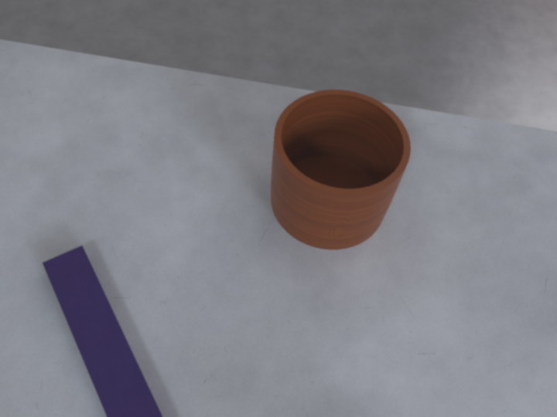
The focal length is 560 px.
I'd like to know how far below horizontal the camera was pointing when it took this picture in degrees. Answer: 56
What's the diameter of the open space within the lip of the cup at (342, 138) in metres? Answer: 0.061
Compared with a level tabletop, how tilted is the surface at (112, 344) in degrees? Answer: 0
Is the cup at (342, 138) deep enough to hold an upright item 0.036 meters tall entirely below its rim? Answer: Yes.
